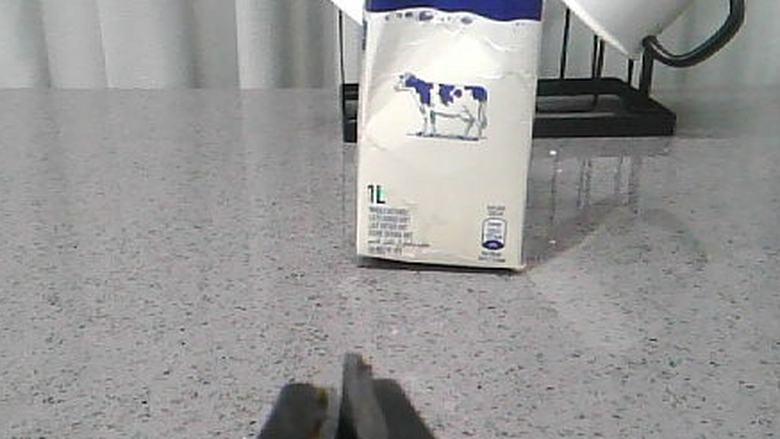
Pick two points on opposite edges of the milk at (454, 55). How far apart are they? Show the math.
Real span: about 7.1 cm
Endpoints: (363, 48), (537, 63)
Span in pixels = sqrt((537 - 363)^2 + (63 - 48)^2) = 175 px
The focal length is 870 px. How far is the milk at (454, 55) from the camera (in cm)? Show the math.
Distance = focal length * real span / span in pixels = 870 * 7.1 / 175 = 35.3 cm
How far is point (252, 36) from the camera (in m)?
0.757
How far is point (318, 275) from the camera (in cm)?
39.2
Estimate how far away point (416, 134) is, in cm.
37.0
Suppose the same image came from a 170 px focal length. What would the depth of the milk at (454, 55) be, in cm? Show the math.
Distance = focal length * real span / span in pixels = 170 * 7.1 / 175 = 6.9 cm
